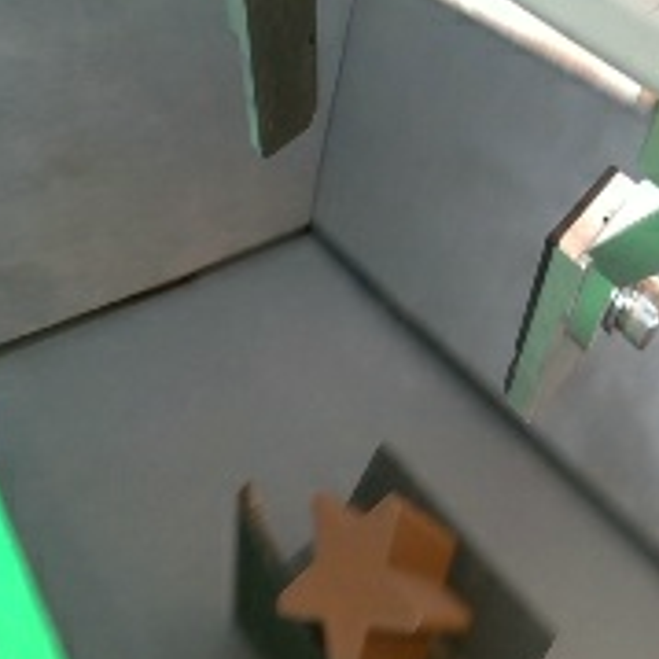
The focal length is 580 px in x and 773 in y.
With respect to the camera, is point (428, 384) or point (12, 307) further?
point (428, 384)

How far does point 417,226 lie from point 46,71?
28.8 centimetres

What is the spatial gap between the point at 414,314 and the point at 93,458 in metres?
0.247

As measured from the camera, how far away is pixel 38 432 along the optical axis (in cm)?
35.0

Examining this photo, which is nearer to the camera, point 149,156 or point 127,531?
point 127,531

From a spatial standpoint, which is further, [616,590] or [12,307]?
[12,307]

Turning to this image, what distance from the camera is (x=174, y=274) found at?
451 mm

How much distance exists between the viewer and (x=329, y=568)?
0.207 metres

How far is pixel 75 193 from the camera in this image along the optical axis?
414 millimetres

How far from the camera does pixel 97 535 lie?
1.023 ft

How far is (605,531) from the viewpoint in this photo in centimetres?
36.4

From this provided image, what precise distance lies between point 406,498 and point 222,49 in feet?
1.081

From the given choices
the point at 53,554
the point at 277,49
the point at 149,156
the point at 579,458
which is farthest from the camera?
the point at 149,156

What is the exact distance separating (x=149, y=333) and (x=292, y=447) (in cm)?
12.8

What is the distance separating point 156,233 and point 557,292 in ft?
1.262

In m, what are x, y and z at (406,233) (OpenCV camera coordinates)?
(0.065, -0.060, 0.483)

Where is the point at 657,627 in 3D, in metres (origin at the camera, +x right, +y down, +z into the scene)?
(0.193, 0.132, 0.324)

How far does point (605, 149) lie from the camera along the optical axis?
0.429 m

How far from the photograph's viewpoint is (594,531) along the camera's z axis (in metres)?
0.363

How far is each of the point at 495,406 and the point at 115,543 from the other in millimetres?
267

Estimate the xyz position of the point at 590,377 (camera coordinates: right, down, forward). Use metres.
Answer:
(0.182, 0.025, 0.391)

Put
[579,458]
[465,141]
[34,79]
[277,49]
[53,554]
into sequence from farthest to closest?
[465,141], [34,79], [579,458], [53,554], [277,49]

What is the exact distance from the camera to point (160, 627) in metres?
0.285
